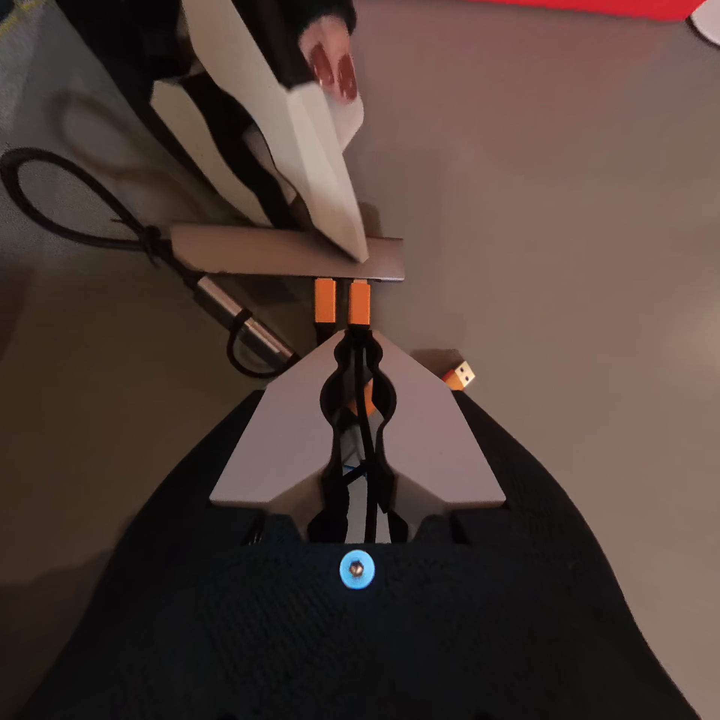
[INFO] the table at (545, 195) depth from viewpoint (inches): 8
[INFO] estimated 3D distance, the surface at (633, 429) to the table at (545, 195) (inches): 6
[INFO] farthest of the surface at (633, 429) and the surface at (683, 51): surface at (683, 51)
[INFO] camera depth of the surface at (160, 189) (inches): 6
